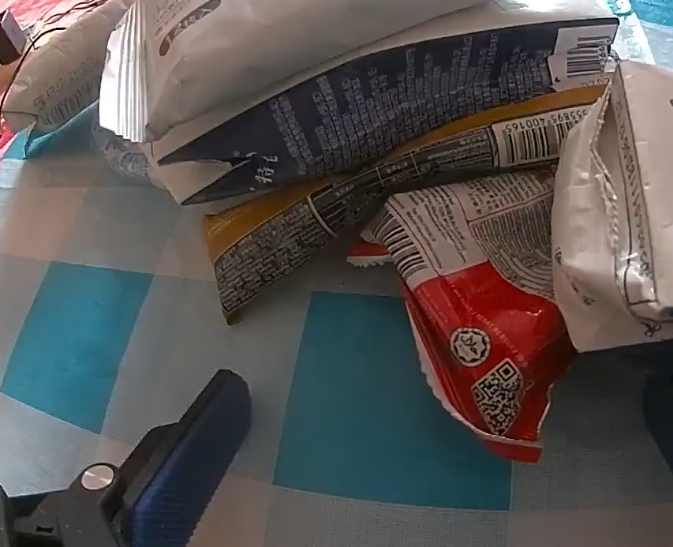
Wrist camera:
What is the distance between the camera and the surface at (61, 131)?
Roughly 222 mm from the viewpoint.
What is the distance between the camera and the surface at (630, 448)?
Roughly 96 mm from the viewpoint.
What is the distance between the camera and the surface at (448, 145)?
Roughly 112 mm from the viewpoint.
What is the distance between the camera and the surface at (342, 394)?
Roughly 121 mm from the viewpoint.
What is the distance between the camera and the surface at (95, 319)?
Roughly 151 mm from the viewpoint.
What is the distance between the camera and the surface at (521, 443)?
Roughly 84 mm from the viewpoint.
